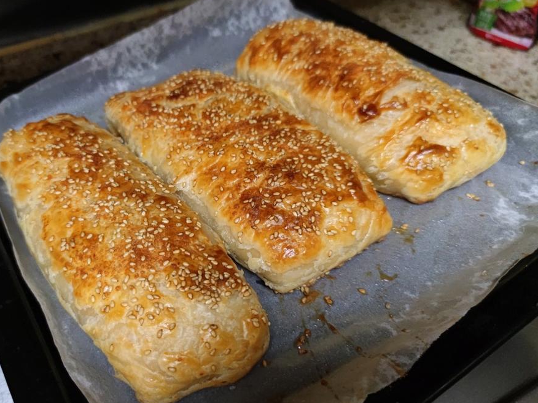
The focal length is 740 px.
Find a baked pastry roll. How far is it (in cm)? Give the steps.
Pixel: (131, 261)
Edge pixels: (23, 128), (230, 383)
Apparent size = √((230 - 23)² + (383 - 128)²) = 328 px
Actual size ≈ 19.8 cm
Depth = focal length × actual size / apparent size = 740 × 19.8 / 328 = 44.7 cm
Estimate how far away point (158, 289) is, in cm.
43.2
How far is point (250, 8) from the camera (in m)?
0.664
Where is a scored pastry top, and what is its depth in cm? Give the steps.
Pixel: (250, 168)
Edge pixels: (118, 94), (361, 239)
Apparent size = √((361 - 118)² + (239 - 94)²) = 283 px
Actual size ≈ 19.2 cm
Depth = focal length × actual size / apparent size = 740 × 19.2 / 283 = 50.2 cm
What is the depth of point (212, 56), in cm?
64.7
